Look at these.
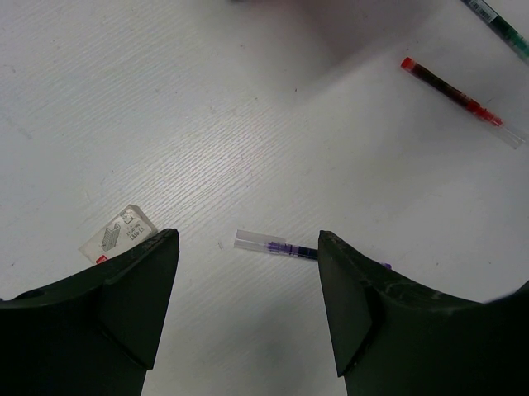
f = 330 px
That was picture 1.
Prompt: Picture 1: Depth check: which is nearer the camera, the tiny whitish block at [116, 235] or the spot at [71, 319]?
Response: the spot at [71, 319]

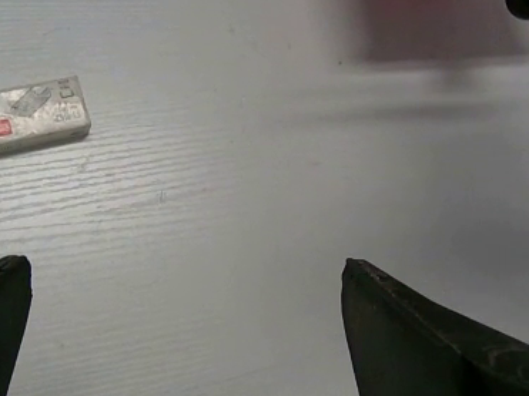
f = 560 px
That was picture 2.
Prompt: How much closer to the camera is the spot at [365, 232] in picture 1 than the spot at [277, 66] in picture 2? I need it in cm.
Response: 7.7 centimetres

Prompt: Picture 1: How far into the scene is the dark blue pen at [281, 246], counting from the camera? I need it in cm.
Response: 28.4 centimetres

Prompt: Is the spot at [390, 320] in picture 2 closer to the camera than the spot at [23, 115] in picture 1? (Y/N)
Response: Y

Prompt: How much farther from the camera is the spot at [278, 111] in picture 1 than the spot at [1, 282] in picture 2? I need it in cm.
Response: 17.8 centimetres

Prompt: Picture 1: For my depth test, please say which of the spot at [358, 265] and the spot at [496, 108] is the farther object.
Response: the spot at [496, 108]

